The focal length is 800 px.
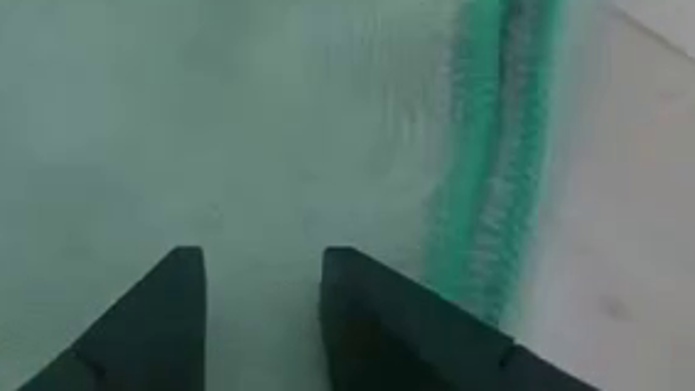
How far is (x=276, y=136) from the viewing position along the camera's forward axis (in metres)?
0.150

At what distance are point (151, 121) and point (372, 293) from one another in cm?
7.7

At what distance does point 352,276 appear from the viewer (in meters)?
0.097

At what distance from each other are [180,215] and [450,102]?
0.178 ft

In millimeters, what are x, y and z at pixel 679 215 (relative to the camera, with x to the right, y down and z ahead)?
(55, 3, 149)

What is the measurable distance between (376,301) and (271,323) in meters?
0.050

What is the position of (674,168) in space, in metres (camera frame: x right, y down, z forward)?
(0.056, -0.005, 0.153)

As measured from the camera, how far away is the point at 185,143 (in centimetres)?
15.0

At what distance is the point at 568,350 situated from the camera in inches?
5.44

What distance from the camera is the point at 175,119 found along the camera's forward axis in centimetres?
15.2

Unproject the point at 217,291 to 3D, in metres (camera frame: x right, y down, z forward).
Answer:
(-0.023, 0.016, 0.138)

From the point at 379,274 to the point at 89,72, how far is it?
8.8 centimetres

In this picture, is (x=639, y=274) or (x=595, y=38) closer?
(x=639, y=274)

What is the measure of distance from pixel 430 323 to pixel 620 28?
0.339 feet

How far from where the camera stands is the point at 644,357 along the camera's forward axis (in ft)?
0.454

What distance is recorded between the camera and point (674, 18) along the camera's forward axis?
168 mm

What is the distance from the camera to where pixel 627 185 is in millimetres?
152

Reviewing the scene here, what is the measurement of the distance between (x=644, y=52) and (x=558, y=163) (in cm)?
3.1

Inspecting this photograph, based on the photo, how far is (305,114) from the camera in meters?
0.153
